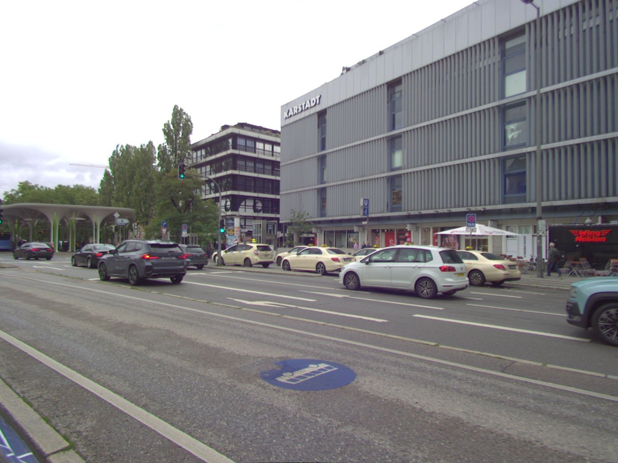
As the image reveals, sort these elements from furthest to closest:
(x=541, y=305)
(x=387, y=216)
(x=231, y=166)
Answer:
(x=231, y=166), (x=387, y=216), (x=541, y=305)

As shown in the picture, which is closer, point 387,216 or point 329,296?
point 329,296

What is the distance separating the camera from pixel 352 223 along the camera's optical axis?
144ft

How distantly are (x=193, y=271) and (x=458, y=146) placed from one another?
2739 cm

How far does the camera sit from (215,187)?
24478 millimetres

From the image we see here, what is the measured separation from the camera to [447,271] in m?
11.0

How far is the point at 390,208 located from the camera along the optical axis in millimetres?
39578

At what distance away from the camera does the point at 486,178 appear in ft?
103

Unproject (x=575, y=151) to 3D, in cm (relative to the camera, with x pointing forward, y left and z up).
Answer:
(2621, -1775, 518)

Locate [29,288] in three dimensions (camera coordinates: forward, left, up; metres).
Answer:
(11.81, 8.75, -1.72)

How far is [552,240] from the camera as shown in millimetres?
24314

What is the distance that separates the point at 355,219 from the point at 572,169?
2046 cm

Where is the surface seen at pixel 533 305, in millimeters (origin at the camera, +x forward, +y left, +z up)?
(10713, -6137, -1980)

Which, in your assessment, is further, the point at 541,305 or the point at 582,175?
the point at 582,175

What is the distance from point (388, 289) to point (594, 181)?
21936 mm

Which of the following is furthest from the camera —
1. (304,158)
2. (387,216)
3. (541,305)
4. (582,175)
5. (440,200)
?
(304,158)

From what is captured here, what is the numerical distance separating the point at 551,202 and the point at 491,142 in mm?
6430

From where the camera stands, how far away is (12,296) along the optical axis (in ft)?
32.1

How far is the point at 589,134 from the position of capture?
2568 centimetres

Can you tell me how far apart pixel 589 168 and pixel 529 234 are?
20.9 feet

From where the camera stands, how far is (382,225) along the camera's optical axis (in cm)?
4024

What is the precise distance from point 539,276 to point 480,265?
12.7m

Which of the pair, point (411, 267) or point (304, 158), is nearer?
point (411, 267)
